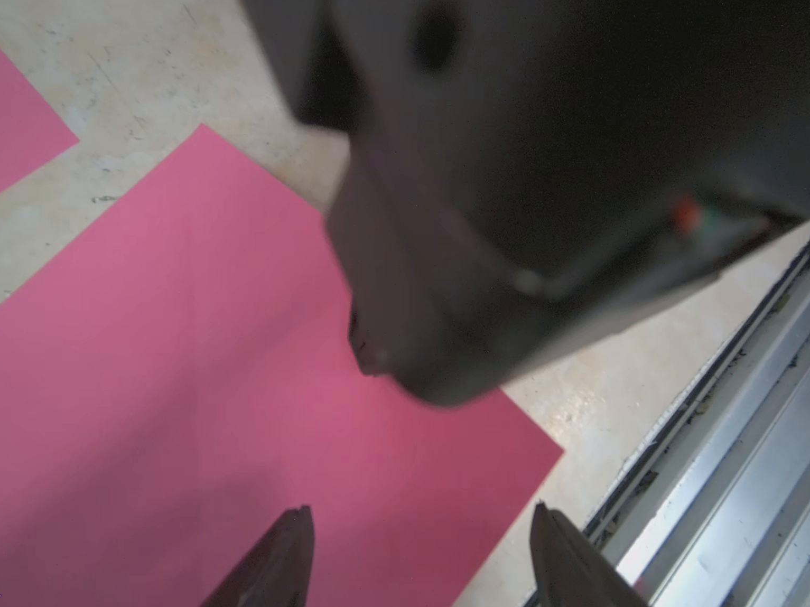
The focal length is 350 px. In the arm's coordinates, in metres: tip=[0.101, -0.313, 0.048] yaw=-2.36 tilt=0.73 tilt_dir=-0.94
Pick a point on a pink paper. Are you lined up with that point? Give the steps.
Pink paper: pixel (155, 404)
Spot straight below the gripper: (394, 482)
Gap right in the picture ≈ -0.087 m
Gap up in the picture ≈ 0.027 m
Picture right, in the arm's axes = (cos(yaw), sin(yaw)) = (cos(-2.36), sin(-2.36)) = (-0.710, -0.704)
Picture up, in the arm's axes = (-sin(yaw), cos(yaw)) = (0.704, -0.710)
Move = gap right × picture right + gap up × picture up = -0.087 × (-0.710, -0.704) + 0.027 × (0.704, -0.710) = (0.081, 0.042) m
Goal = tip + move = (0.101, -0.313) + (0.081, 0.042) = (0.182, -0.271) m
Distance to move = √(0.081² + 0.042²) = 0.091 m
Lined up (within 0.02 m)? 0.091 ≥ 0.02, so no
